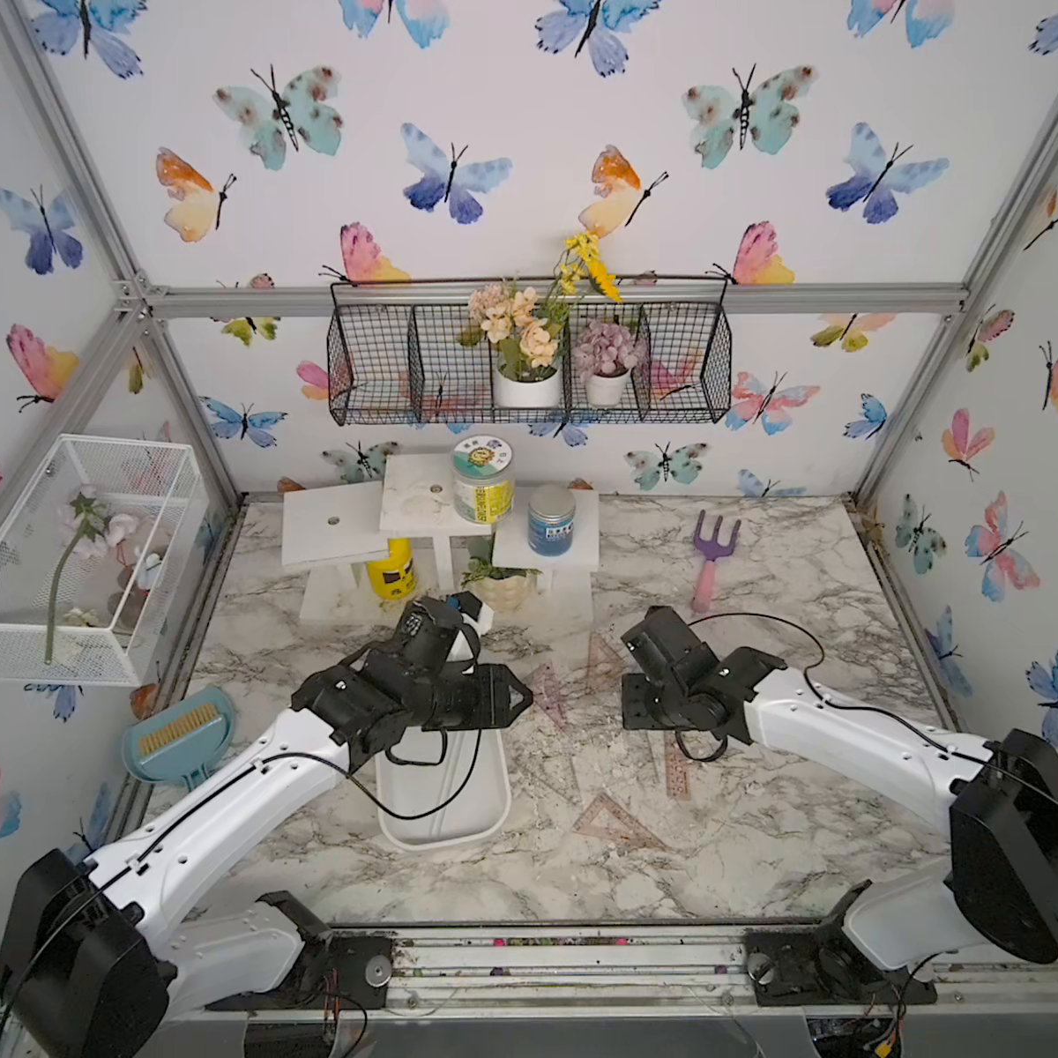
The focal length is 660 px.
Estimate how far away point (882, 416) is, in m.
1.139
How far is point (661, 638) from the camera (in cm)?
67.5
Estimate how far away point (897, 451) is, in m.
1.163
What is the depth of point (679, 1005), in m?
0.743
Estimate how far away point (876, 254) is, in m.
0.918
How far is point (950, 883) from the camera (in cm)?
47.1
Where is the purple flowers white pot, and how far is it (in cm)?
(607, 351), 90.9 cm
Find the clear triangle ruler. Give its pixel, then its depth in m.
(560, 771), 0.909 m
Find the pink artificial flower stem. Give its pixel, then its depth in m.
(80, 514), 0.755 m
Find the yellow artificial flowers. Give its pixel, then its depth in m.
(585, 243), 0.830 m
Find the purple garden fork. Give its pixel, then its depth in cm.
(713, 548), 116.1 cm
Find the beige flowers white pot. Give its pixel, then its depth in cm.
(524, 327), 82.1 cm
